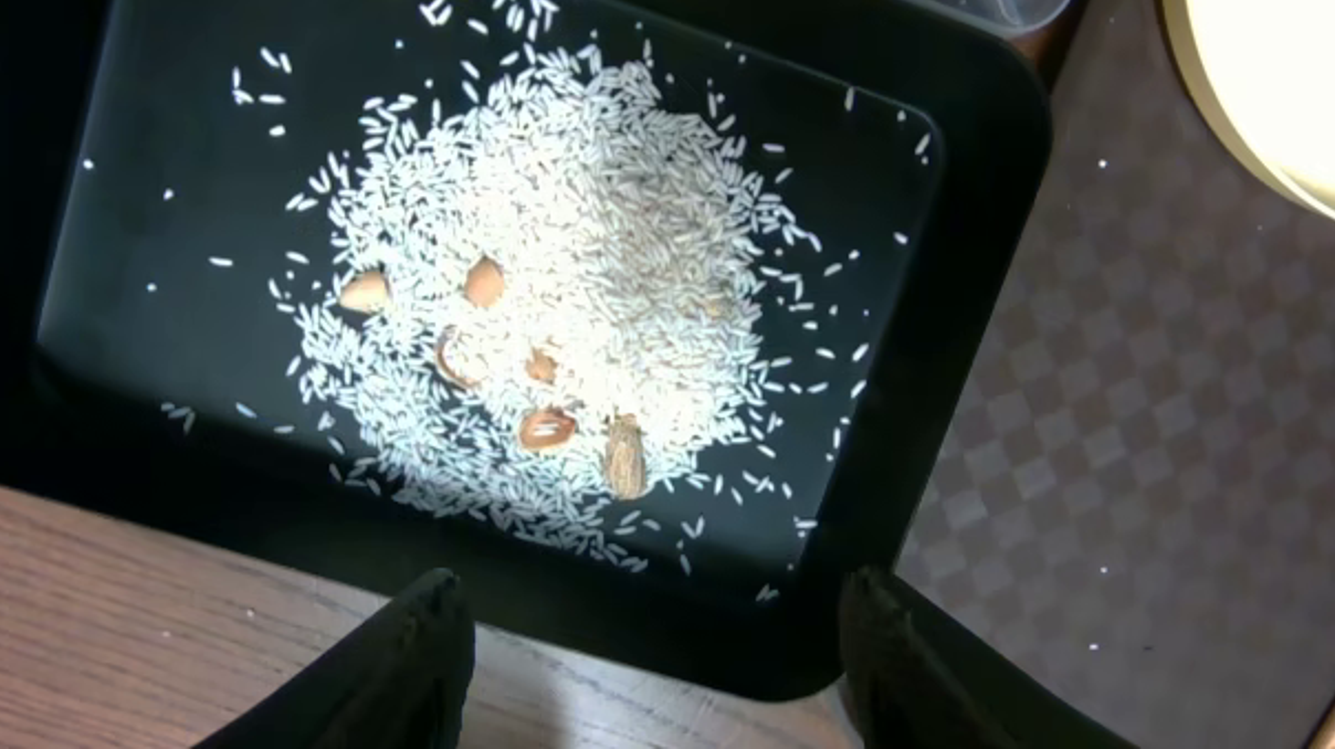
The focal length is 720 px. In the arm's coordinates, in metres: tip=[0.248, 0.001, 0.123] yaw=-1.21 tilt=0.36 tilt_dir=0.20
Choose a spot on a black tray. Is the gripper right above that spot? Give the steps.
Black tray: pixel (54, 427)
Spot straight below the gripper: (622, 420)
Offset right in the picture ≈ -0.170 m
Offset up in the picture ≈ -0.002 m
Picture right, in the arm's axes = (cos(yaw), sin(yaw)) = (cos(-1.21), sin(-1.21)) = (0.353, -0.936)
Picture up, in the arm's axes = (-sin(yaw), cos(yaw)) = (0.936, 0.353)
Move = offset right × picture right + offset up × picture up = -0.170 × (0.353, -0.936) + (-0.002) × (0.936, 0.353) = (-0.062, 0.158) m
New position = tip + move = (0.248, 0.001) + (-0.062, 0.158) = (0.186, 0.159) m
Length of the move = √((-0.062)² + 0.158²) = 0.170 m
Lined up (within 0.02 m)? 0.170 ≥ 0.02, so no
